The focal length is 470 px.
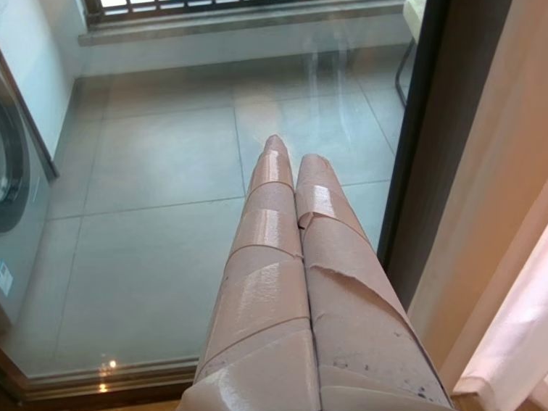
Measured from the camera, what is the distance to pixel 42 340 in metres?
0.954

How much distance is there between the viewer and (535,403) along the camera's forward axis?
111.7cm

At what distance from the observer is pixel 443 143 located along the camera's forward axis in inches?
25.50

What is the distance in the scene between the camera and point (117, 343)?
38.36 inches

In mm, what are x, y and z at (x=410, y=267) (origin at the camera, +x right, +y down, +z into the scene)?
(240, 111, 846)

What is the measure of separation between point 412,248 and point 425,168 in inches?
7.14

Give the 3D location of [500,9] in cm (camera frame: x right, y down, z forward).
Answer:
(23.9, -20.7, 51.1)

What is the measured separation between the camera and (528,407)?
110.9 centimetres

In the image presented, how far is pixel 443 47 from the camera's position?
54.8 centimetres

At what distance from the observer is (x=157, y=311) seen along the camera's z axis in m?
0.934

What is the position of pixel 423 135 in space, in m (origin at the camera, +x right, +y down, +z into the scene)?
(0.197, -0.091, 0.637)

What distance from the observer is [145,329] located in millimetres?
950

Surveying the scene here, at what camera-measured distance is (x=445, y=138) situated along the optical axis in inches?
25.26
